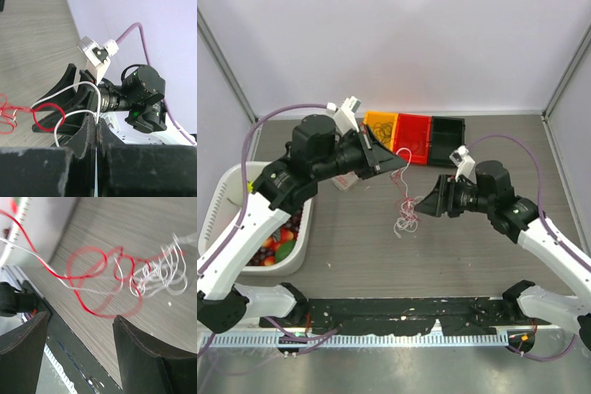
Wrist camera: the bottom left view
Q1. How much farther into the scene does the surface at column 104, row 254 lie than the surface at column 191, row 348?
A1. around 11.6 centimeters

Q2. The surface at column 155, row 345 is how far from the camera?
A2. around 8.3 centimeters

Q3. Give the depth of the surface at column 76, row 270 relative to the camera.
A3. around 45.6 centimeters

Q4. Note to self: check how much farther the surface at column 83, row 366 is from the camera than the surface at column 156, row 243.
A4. around 9.4 centimeters

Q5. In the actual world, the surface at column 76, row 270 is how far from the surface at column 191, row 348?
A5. around 29.9 centimeters

